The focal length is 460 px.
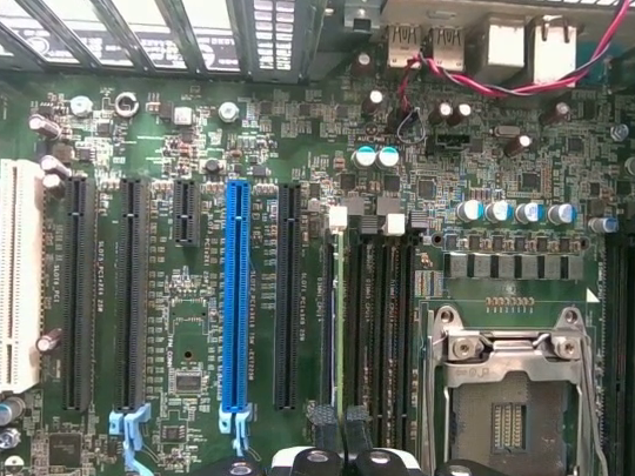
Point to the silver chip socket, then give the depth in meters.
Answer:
(509, 407), 0.195 meters

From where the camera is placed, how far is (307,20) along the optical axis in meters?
0.142

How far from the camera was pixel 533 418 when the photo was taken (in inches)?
7.69

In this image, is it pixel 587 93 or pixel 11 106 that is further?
pixel 587 93

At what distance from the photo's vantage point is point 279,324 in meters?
0.186

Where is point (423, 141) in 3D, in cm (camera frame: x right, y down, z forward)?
(4.5, -4.1, 19.7)

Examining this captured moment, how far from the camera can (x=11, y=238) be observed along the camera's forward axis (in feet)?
0.555

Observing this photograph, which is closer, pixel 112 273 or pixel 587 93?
pixel 112 273

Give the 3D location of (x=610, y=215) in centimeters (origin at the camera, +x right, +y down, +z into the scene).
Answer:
(13.0, -1.0, 20.4)

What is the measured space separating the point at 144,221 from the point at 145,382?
65 millimetres

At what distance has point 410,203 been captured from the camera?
0.642ft

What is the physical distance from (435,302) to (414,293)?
0.011 meters

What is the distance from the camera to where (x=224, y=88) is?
190 millimetres

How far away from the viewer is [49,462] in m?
0.179

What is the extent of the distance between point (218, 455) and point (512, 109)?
0.627 feet

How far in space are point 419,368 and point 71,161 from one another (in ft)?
0.539

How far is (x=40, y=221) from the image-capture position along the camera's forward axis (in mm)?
178

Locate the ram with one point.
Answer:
(335, 312)

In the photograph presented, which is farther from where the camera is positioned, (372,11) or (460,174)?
(460,174)
